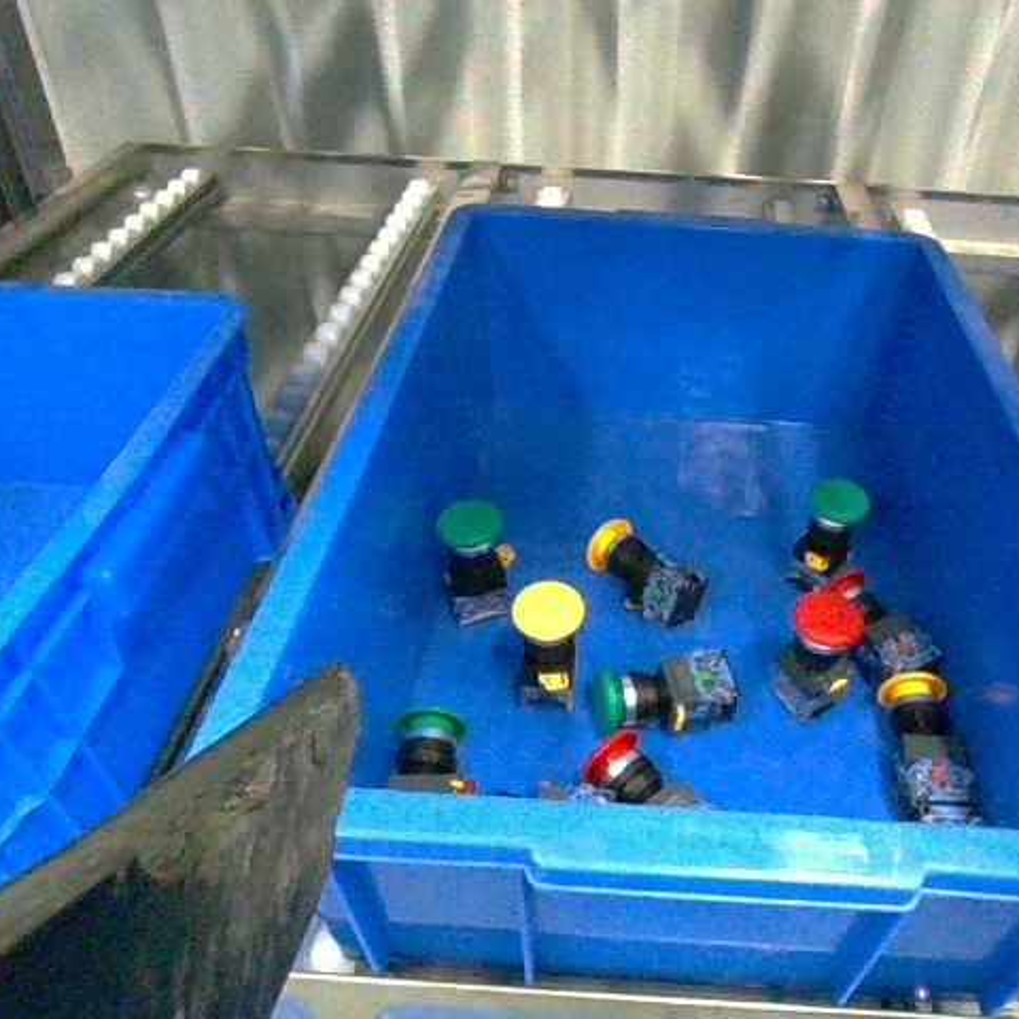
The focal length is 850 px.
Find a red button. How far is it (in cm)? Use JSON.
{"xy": [824, 618], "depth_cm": 47.0}
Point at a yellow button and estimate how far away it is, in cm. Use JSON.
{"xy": [548, 614], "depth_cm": 46.5}
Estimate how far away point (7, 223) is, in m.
0.921
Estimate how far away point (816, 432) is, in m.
0.733
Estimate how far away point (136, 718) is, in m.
0.412
